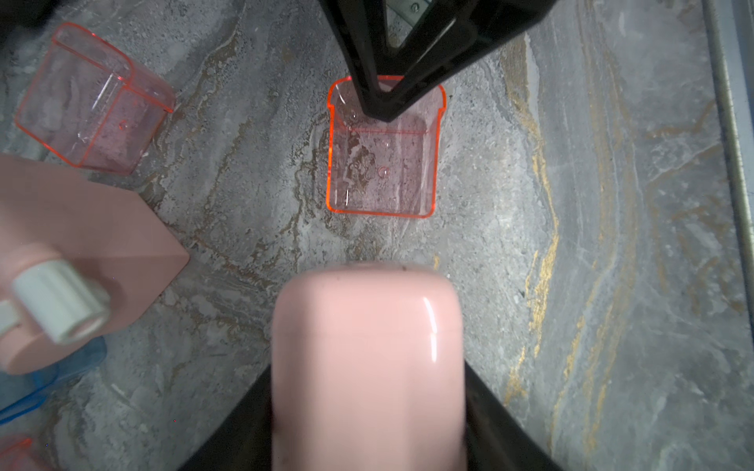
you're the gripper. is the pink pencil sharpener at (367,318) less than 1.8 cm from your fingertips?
No.
